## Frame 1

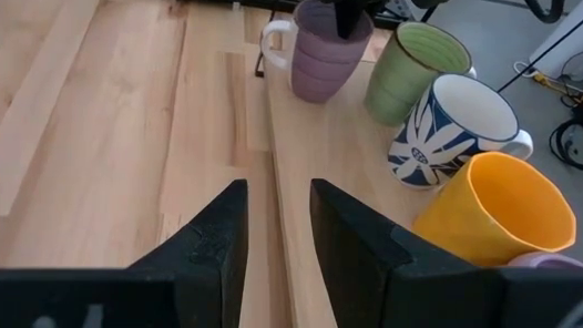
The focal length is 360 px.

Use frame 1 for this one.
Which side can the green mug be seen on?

right

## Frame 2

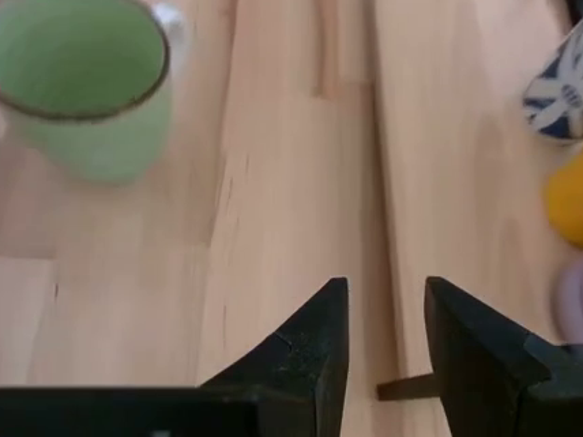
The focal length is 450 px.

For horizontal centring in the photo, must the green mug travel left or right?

right

